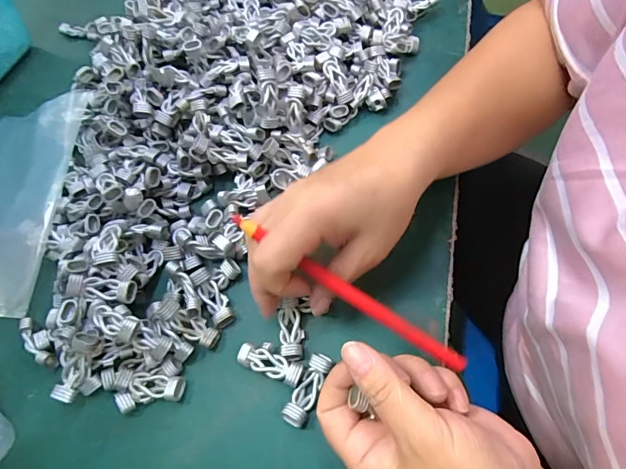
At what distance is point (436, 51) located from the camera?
39.7cm

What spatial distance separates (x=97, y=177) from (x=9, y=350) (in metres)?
0.145

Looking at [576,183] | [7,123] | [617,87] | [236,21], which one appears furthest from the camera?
[7,123]

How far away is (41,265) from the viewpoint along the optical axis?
0.349 m

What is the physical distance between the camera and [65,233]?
1.144 feet

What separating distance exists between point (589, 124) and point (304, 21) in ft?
0.839

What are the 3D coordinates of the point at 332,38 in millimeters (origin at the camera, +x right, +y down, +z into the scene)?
(18, -179, 376)

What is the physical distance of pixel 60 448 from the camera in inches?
11.15

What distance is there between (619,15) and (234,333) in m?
0.308

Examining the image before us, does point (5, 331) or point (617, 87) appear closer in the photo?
point (617, 87)

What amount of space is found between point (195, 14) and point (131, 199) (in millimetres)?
185

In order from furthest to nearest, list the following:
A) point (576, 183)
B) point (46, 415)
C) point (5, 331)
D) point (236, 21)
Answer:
point (236, 21)
point (5, 331)
point (46, 415)
point (576, 183)

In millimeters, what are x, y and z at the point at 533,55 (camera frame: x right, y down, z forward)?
(154, -125, 284)

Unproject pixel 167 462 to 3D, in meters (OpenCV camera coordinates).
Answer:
(-0.091, 0.142, 0.266)

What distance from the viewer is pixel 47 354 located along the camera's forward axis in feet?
0.988

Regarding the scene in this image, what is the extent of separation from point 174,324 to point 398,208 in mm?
172

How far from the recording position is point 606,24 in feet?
0.786

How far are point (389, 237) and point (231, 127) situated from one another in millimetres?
177

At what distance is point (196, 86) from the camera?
1.201 ft

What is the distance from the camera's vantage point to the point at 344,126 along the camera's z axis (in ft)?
1.218

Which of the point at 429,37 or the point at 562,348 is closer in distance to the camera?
the point at 562,348

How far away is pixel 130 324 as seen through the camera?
274 mm
